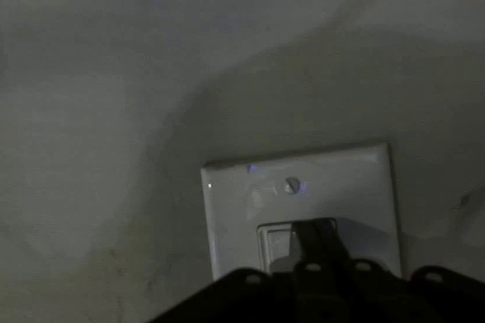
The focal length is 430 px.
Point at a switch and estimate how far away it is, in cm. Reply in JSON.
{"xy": [247, 205], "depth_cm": 18.6}
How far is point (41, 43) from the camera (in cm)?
21.7
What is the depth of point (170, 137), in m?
0.20
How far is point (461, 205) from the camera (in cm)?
17.1
